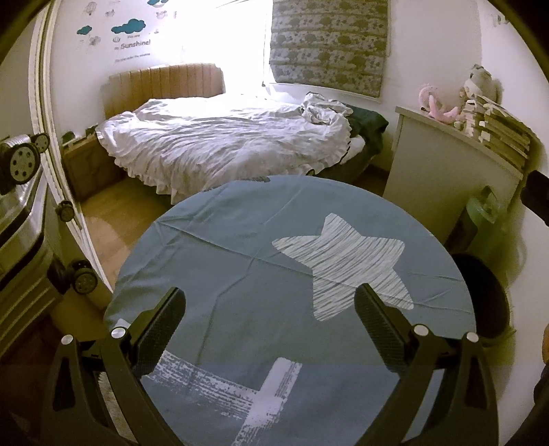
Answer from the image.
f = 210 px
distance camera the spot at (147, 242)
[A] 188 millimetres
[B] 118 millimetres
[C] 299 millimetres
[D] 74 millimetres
C
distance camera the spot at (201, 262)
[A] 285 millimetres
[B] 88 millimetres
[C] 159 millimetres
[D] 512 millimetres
A
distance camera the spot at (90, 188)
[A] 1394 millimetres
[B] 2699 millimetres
A
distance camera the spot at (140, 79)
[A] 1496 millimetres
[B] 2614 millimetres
A
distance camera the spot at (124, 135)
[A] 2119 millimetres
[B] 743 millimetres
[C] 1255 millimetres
C
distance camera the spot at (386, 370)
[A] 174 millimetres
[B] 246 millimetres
A
